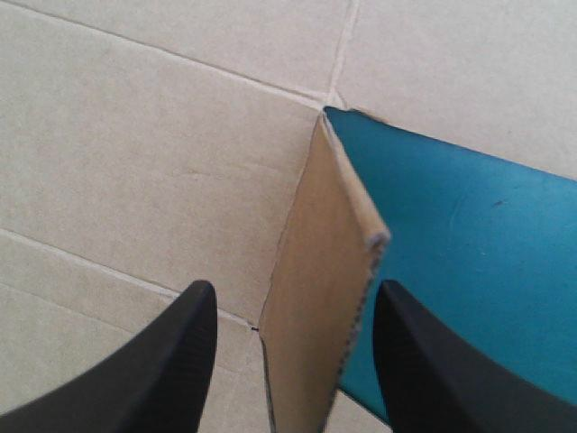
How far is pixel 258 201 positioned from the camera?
176mm

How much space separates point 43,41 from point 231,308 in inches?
5.12

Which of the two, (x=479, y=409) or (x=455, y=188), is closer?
(x=479, y=409)

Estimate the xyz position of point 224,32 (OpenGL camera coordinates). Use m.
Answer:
(-0.022, 0.058, -0.160)

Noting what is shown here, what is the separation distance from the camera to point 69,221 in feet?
0.643

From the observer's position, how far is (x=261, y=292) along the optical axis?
188mm

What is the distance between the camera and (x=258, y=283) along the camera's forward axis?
187 millimetres

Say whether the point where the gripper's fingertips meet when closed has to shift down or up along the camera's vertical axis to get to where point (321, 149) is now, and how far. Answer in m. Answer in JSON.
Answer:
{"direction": "up", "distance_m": 0.048}

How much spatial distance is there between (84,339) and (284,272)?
0.371 feet

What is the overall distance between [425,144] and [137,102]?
110mm

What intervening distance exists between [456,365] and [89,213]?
16.3 centimetres

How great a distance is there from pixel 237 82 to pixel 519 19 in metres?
0.095

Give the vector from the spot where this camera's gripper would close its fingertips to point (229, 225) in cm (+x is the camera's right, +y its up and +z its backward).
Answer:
(-2.5, 2.0, -5.9)

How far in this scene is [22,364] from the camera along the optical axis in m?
0.226

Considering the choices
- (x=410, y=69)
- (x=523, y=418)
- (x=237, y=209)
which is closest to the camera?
(x=523, y=418)

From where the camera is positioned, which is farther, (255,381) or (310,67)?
(255,381)

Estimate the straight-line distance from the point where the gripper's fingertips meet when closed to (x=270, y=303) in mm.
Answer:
61

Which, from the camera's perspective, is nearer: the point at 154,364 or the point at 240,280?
the point at 154,364

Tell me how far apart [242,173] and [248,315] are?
63 millimetres

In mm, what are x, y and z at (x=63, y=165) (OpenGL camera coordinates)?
(-94, 13, -188)

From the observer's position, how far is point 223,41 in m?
0.161

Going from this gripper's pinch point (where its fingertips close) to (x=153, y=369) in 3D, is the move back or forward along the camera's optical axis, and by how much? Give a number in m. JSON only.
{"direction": "back", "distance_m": 0.045}

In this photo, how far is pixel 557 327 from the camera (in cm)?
16.7

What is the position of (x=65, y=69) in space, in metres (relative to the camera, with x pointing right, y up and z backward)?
(-0.087, 0.049, -0.176)

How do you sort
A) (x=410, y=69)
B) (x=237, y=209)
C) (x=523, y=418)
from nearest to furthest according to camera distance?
(x=523, y=418), (x=410, y=69), (x=237, y=209)

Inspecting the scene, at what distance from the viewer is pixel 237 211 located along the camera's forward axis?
17.9cm

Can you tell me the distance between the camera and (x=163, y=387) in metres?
0.078
